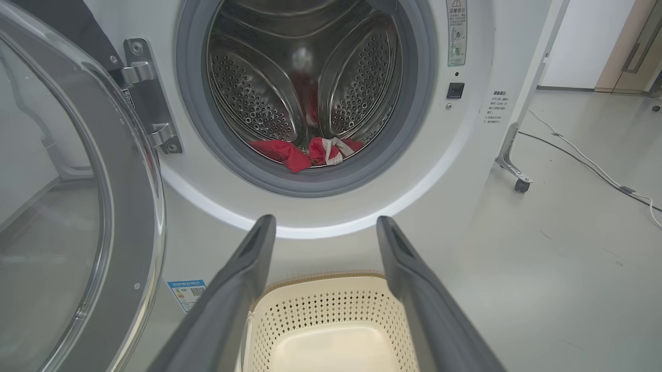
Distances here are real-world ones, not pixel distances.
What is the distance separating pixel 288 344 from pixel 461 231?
0.39 meters

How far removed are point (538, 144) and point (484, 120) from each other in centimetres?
138.9

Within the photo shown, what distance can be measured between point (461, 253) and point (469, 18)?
23.59 inches

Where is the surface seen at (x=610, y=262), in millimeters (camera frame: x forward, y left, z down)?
(677, -794, 224)

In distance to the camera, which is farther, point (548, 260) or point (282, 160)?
point (548, 260)

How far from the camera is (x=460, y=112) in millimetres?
352

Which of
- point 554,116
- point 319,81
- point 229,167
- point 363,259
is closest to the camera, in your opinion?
point 229,167

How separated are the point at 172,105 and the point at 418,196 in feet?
1.21

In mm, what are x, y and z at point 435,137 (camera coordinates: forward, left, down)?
(370, -153, -68)

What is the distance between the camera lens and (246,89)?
0.63m

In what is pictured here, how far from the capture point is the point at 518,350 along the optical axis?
479 mm

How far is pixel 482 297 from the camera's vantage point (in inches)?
22.88

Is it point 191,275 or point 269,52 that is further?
point 269,52

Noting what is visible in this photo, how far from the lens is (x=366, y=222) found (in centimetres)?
42.9

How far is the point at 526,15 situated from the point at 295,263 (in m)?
0.48

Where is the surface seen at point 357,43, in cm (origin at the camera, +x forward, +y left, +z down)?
(53.0, -5.4, -29.9)

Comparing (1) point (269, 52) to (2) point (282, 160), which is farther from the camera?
(1) point (269, 52)

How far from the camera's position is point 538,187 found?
0.99 m

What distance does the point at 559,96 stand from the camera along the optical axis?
2.31 m

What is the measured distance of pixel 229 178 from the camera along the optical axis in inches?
14.43

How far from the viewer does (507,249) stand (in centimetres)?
71.8

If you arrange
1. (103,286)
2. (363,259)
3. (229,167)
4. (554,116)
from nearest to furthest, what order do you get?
(103,286) < (229,167) < (363,259) < (554,116)

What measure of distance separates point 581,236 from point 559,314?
37.1cm
